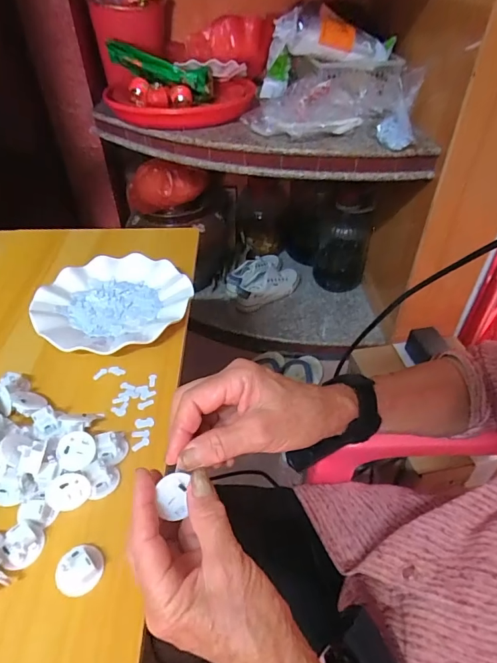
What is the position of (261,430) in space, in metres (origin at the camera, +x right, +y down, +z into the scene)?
(0.009, 0.068, 0.290)

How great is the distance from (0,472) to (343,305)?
110.2cm

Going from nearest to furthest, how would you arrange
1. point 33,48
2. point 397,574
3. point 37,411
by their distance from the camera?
point 397,574, point 37,411, point 33,48

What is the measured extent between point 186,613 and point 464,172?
888 mm

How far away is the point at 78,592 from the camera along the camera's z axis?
0.299m

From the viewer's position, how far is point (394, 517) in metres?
0.426

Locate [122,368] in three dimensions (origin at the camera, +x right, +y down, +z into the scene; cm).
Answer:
(-13.9, 4.1, 46.4)

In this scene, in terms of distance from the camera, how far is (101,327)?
1.656 feet

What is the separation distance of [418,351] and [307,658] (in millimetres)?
687

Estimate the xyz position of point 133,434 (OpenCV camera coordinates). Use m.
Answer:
(-0.109, 0.097, 0.399)

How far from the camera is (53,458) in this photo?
360 millimetres

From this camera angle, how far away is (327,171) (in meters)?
0.854

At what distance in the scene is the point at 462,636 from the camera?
0.287 metres

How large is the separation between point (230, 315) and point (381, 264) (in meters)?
0.461

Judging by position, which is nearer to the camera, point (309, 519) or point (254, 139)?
point (309, 519)

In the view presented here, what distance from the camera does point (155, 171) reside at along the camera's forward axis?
111.4cm

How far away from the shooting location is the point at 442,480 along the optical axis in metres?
0.658

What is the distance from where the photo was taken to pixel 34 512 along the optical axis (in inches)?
13.03

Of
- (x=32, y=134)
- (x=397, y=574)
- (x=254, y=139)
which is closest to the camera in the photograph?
(x=397, y=574)

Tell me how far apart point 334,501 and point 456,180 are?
70.2cm

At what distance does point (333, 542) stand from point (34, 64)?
1172mm

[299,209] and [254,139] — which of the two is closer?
[254,139]
